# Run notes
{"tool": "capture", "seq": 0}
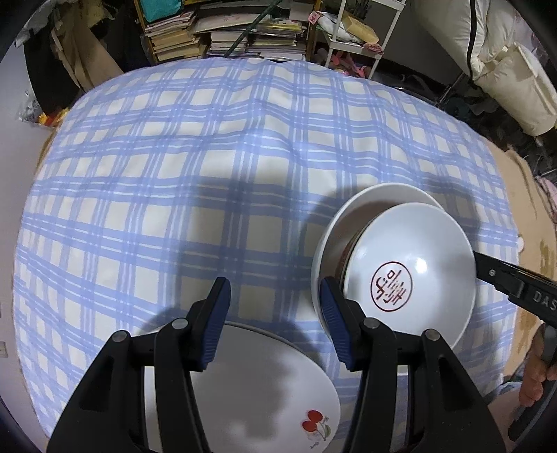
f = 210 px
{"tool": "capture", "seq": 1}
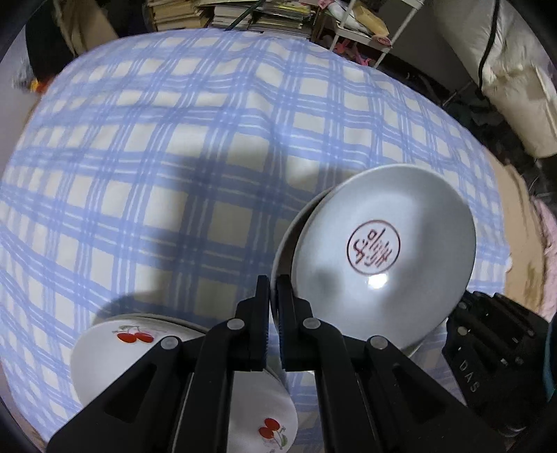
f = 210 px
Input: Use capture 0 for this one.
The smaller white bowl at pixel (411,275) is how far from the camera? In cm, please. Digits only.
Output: 14.6
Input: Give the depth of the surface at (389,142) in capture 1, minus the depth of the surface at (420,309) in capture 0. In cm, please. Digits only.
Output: 5.3
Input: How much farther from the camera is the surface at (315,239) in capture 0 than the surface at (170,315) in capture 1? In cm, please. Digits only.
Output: 4.5
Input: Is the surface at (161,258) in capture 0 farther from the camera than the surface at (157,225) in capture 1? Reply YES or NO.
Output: YES
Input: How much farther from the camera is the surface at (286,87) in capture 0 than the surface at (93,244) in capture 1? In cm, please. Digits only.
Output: 9.9
